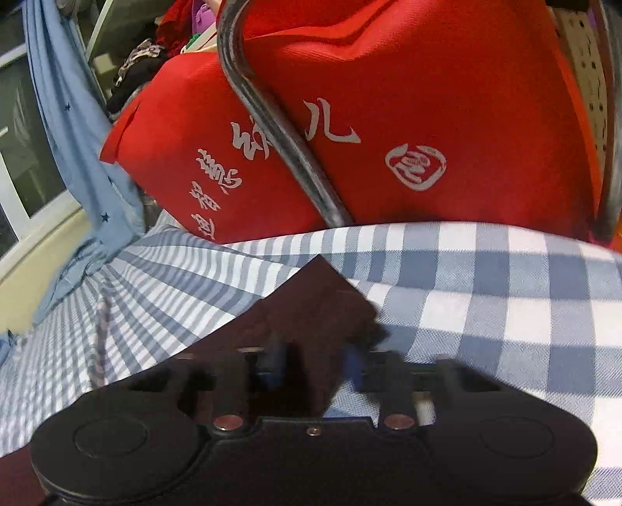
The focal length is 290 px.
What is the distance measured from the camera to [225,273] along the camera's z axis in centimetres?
29.4

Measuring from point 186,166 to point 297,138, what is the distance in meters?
0.158

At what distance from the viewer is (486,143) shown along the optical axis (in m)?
0.131

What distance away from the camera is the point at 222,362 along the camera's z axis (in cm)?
8.5

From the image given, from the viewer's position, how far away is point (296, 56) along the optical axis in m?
0.141

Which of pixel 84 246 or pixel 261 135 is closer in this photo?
pixel 261 135

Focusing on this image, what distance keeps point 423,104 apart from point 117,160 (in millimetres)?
459

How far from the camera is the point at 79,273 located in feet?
2.471

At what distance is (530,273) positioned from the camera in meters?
0.139

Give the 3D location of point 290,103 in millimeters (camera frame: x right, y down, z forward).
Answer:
(-17, -112, 174)

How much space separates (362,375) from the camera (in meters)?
0.092

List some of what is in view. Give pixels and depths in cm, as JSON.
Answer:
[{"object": "sheet", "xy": [486, 292], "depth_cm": 14.8}, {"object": "red fabric bag", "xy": [389, 129], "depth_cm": 15.4}]

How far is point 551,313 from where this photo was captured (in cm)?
11.6

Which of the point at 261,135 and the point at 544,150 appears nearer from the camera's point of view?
the point at 544,150

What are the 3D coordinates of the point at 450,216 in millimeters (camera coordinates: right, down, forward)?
(93, -37, 185)

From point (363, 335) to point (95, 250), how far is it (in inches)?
40.80

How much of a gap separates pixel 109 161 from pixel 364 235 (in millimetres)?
442

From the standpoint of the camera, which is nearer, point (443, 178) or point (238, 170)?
point (443, 178)
